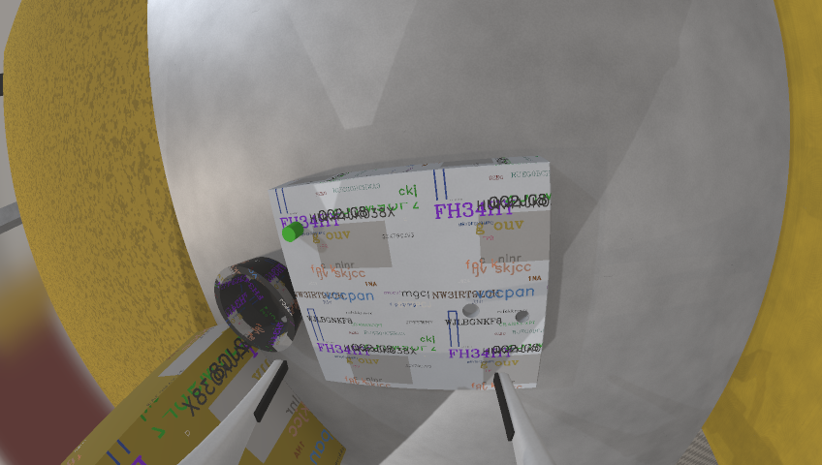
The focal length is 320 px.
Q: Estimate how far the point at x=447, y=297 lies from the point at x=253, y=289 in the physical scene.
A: 12.6 cm
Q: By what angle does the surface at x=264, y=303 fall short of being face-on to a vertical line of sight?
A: 0 degrees
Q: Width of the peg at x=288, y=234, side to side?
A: 0.7 cm
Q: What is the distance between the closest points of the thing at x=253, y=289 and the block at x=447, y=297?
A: 0.5 cm
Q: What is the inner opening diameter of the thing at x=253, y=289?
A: 5.0 cm
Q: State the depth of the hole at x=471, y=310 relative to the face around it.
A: 0.4 cm
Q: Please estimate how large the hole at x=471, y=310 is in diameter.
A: 0.8 cm
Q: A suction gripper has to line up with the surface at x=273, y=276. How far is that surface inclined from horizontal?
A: 79 degrees
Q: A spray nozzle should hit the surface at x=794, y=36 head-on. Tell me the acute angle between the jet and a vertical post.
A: 90 degrees
